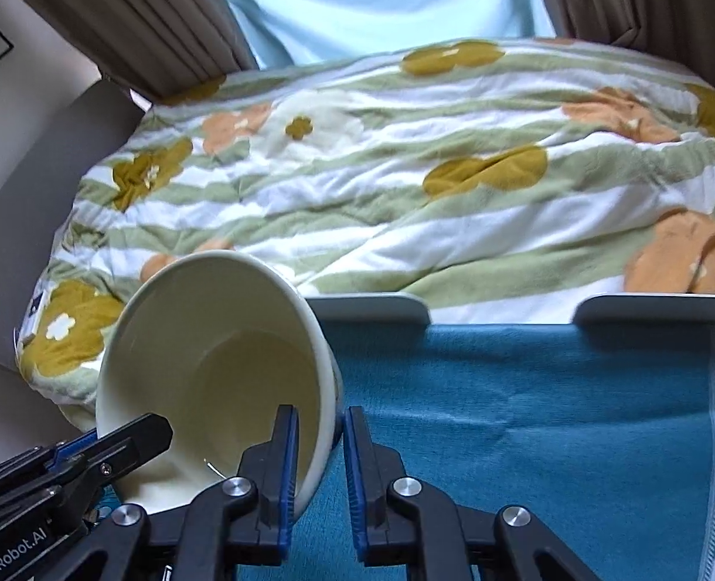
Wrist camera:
Looking at this photo, what's the depth of point 125,486?
approximately 0.112 meters
distance from camera to point 249,227?
approximately 0.689 meters
What's the distance to the large cream bowl at 223,360 from the camera position? If something is missing from the image, reply missing.
approximately 0.157 meters
Compute the depth difference, the blue cloth at 522,425 minus point 186,461. If something is missing from the image, reply missing.
approximately 0.059 meters
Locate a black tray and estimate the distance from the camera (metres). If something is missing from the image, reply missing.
missing
